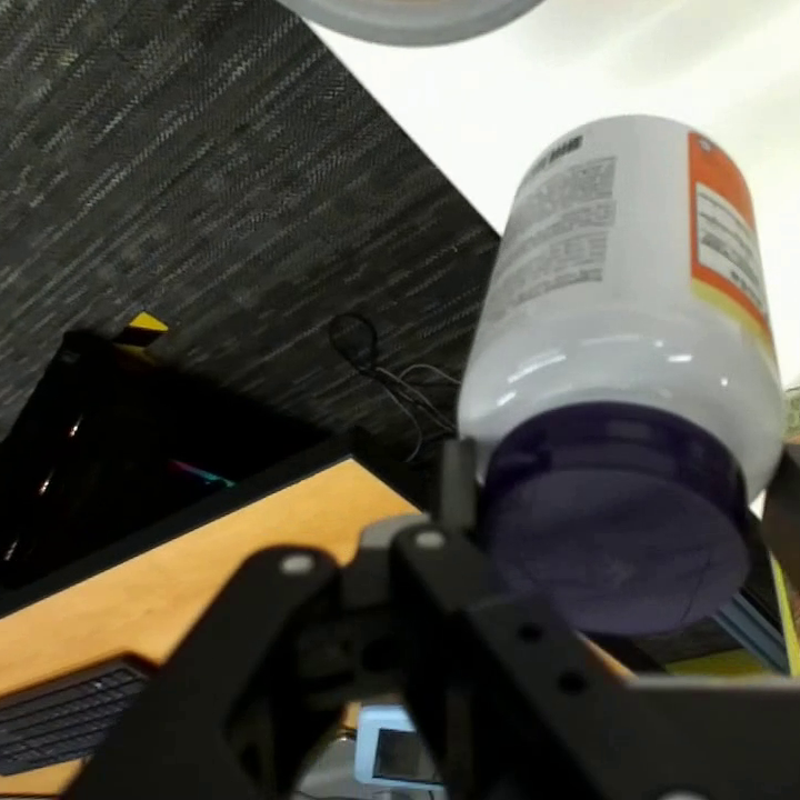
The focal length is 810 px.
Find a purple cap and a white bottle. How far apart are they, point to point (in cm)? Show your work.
Purple cap: at (615, 518), depth ≈ 13.4 cm
White bottle: at (619, 396), depth ≈ 13.9 cm
Offset in the image plane ≈ 2.0 cm
Depth offset = 13.9 - 13.4 = 0.5 cm
Straight-line distance = sqrt(offset in the image plane^2 + depth offset^2) = sqrt(2.0^2 + 0.5^2) = 2.1 cm
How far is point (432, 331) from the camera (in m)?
1.419
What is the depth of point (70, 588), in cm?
67.6
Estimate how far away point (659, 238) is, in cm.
15.6
